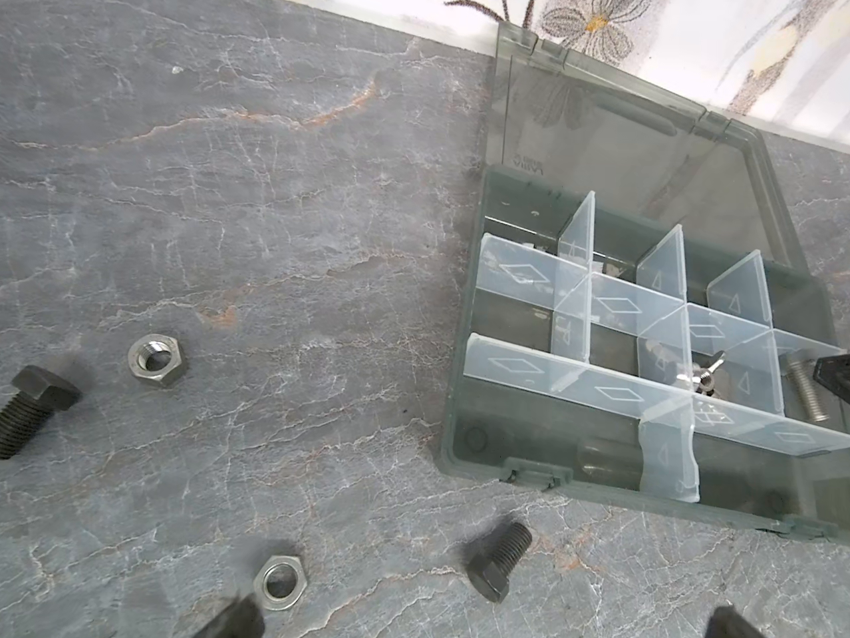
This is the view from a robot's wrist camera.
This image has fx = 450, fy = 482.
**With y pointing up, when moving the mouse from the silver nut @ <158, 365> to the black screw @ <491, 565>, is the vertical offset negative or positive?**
negative

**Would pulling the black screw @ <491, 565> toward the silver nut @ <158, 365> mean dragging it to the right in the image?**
no

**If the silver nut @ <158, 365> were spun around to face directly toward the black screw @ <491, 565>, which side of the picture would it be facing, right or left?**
right

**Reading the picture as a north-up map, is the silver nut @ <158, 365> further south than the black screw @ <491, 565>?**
no

